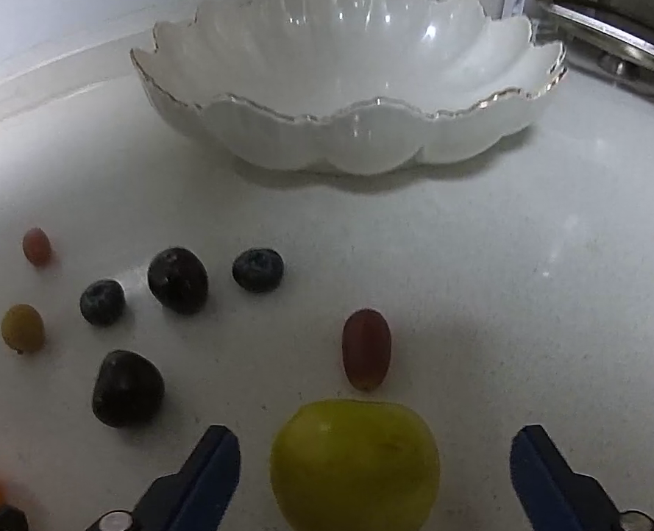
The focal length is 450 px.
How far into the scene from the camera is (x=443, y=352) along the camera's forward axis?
6.81 inches

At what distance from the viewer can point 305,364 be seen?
172 mm

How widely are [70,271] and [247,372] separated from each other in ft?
0.400

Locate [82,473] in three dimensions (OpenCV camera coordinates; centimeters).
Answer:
(-9.5, 7.5, 14.1)

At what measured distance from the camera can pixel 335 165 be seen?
0.723ft

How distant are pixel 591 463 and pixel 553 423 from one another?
2.2 centimetres

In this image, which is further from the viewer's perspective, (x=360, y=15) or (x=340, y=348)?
(x=360, y=15)

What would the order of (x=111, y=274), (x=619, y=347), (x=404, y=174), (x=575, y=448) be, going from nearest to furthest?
(x=575, y=448) < (x=619, y=347) < (x=111, y=274) < (x=404, y=174)

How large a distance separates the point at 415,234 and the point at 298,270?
61mm

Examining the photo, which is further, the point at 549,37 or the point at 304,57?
the point at 549,37

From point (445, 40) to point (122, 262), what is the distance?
0.987 ft

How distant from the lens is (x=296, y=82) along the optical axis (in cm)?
33.6

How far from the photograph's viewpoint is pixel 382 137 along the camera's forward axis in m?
0.189

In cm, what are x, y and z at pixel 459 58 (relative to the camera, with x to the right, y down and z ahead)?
(10.4, -17.2, 33.4)

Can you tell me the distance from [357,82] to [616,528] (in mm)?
336

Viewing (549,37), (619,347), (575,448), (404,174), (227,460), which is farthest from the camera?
(549,37)

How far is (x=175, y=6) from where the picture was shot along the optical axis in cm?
38.9

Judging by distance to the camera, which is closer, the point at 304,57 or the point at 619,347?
the point at 619,347

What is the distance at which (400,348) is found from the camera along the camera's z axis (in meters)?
0.176

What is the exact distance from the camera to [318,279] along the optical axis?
0.666 feet

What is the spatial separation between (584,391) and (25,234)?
0.293m

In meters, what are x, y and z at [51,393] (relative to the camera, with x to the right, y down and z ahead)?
(-0.121, 0.051, 0.165)

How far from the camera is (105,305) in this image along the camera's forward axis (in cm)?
18.2
